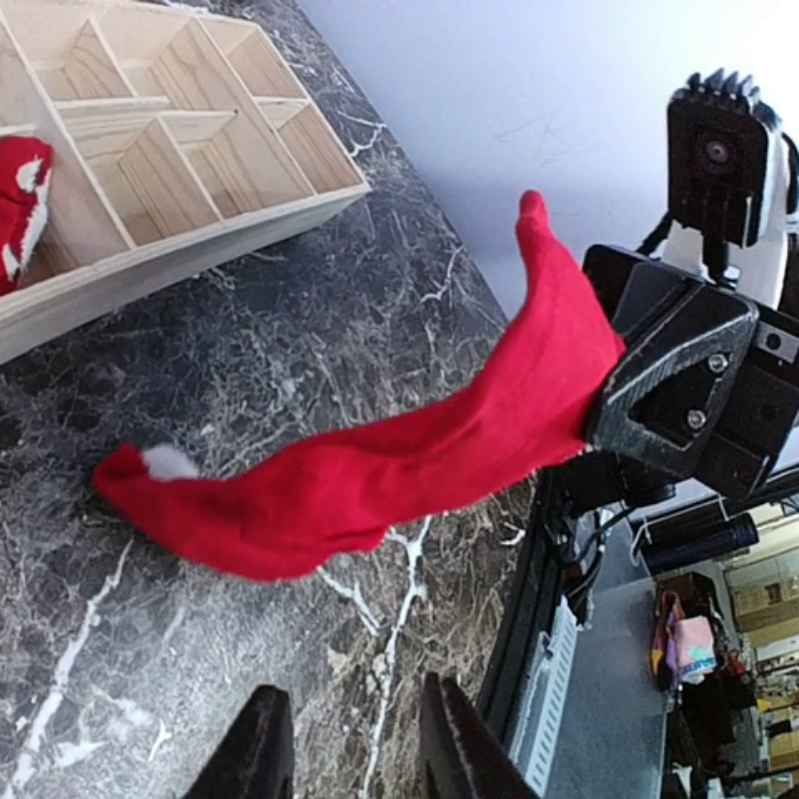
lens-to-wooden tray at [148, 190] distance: 11 inches
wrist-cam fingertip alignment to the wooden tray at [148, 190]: 4 inches left, 3 inches up
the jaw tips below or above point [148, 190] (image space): below
